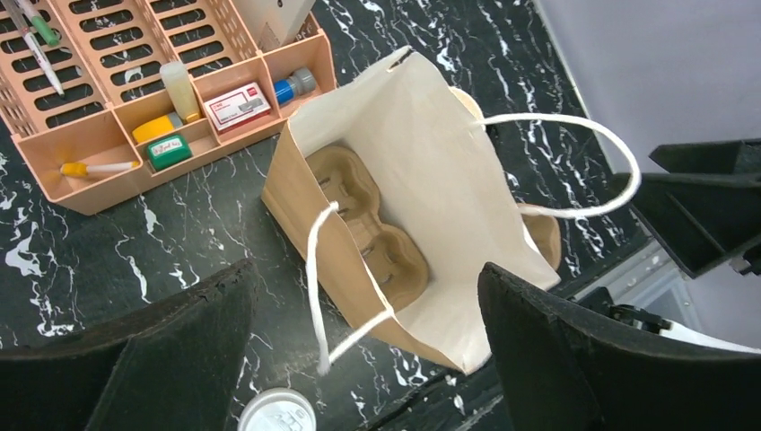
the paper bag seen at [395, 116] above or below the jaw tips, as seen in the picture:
above
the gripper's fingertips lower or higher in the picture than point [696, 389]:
higher
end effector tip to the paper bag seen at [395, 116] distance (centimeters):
24
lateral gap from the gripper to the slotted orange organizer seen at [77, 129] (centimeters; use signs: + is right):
-29
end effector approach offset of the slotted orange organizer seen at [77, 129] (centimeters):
22
